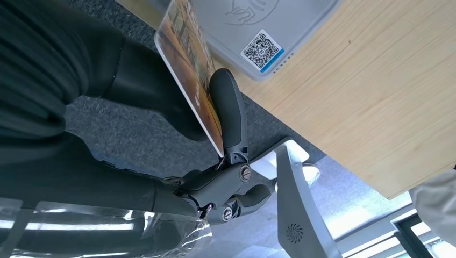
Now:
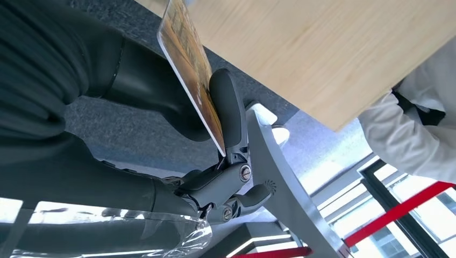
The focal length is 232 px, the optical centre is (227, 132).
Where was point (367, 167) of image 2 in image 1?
[402, 219]
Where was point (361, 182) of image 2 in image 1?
[395, 235]
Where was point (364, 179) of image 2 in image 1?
[398, 232]
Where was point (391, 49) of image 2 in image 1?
out of view
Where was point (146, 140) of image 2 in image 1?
[174, 162]
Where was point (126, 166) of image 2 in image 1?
hidden
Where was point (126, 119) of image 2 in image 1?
[159, 140]
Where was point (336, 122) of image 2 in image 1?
[391, 190]
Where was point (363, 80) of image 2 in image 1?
[431, 152]
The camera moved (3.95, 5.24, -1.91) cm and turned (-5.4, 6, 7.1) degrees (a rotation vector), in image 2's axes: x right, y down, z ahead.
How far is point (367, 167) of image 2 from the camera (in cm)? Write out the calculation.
In image 1: (402, 219)
Lens distortion: small
With the camera's turn undone = (402, 219) rotated by (5.4, -6, -7.1) degrees = (370, 171)
Parallax in y = 171 - 167 = 4 px, too small to triangulate
Estimated depth ≈ 304.0 cm
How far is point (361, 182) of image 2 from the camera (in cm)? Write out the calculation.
In image 1: (395, 235)
Lens distortion: small
With the camera's turn undone = (395, 235) rotated by (5.4, -6, -7.1) degrees = (365, 186)
Parallax in x = 365 - 361 = 4 px, too small to triangulate
Estimated depth ≈ 304.2 cm
